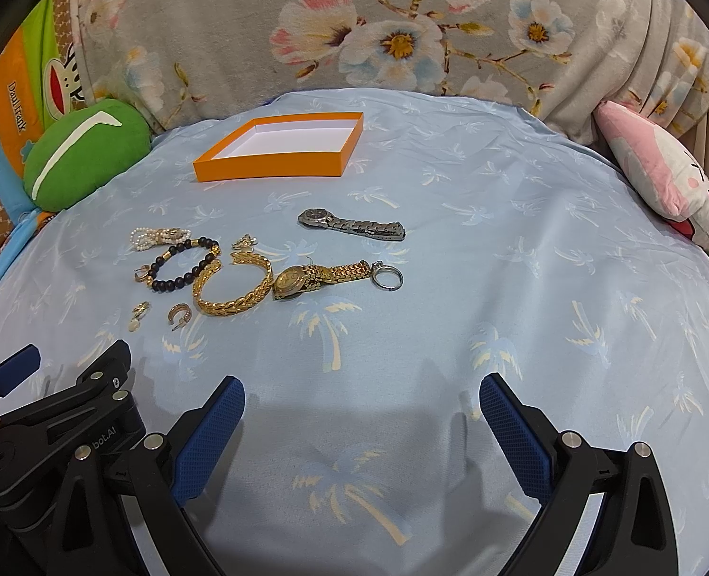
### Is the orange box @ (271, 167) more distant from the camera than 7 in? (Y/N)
Y

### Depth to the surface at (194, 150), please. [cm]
Approx. 44.5 cm

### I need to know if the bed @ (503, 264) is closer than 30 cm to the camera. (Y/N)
Y

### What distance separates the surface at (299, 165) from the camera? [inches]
Approx. 12.7 in

